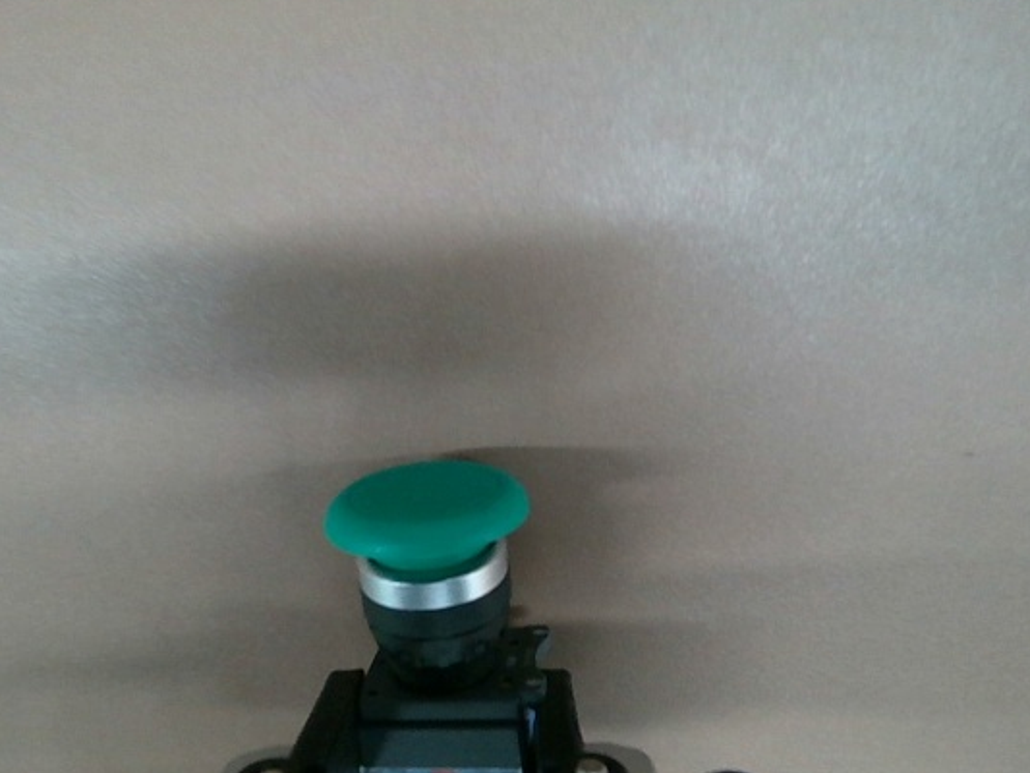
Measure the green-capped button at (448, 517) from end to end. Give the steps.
Physical size: about 3.8 cm
Edge pixels: (327, 533), (529, 508)
Size in the image = sqrt((529 - 327)^2 + (533 - 508)^2) = 204 px
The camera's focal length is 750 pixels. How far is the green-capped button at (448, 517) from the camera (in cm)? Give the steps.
Distance from the camera = focal length * physical size / size in the image = 750 * 3.8 / 204 = 14.0 cm
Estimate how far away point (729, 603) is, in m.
0.17
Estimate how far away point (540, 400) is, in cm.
15.9
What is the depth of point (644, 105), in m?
0.14
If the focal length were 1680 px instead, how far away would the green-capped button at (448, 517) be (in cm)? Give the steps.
Distance from the camera = focal length * physical size / size in the image = 1680 * 3.8 / 204 = 31.3 cm
